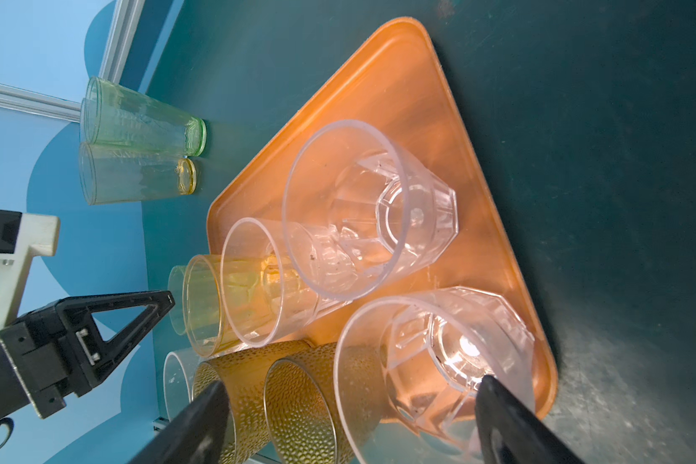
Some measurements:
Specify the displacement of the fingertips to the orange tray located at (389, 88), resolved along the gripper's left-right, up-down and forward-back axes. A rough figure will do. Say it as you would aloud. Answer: Right four centimetres, up eight centimetres, forward nineteen centimetres
